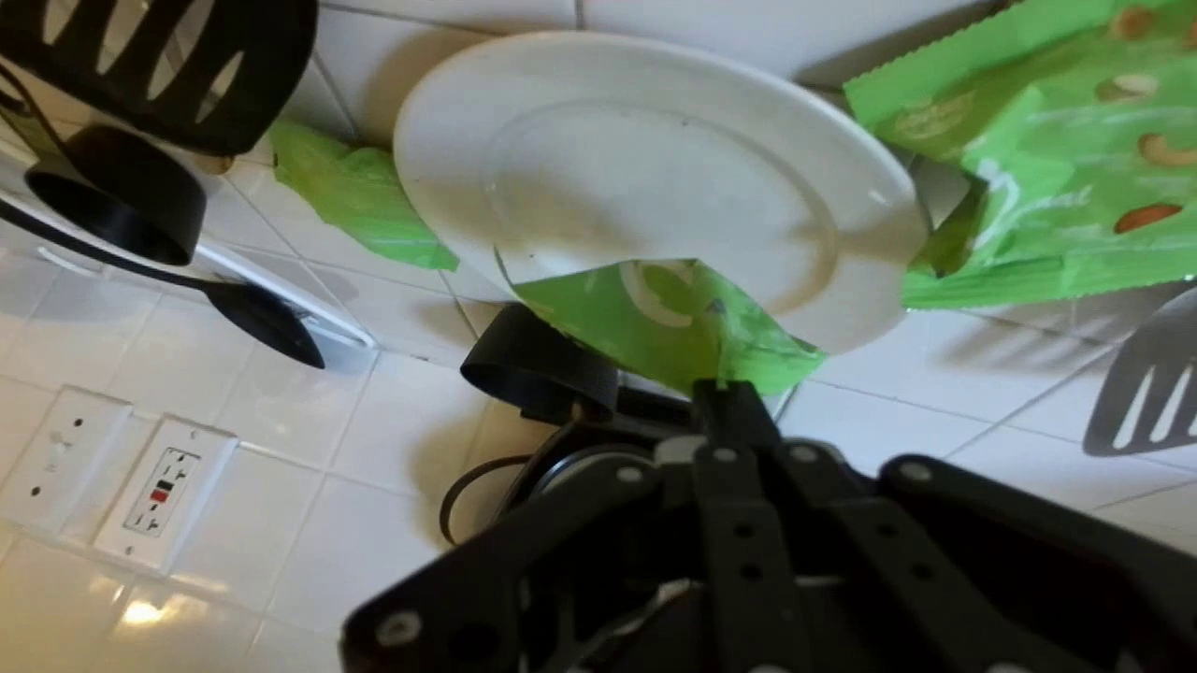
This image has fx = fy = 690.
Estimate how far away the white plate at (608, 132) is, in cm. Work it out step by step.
Real span: about 19.8 cm
Opposite edges: (393, 131), (927, 233)
Span in pixels = sqrt((927 - 393)^2 + (233 - 131)^2) = 544 px
Depth = focal length * real span / span in pixels = 690 * 19.8 / 544 = 25.1 cm
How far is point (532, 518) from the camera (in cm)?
10.8
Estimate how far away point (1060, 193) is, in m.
0.181
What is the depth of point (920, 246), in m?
0.225
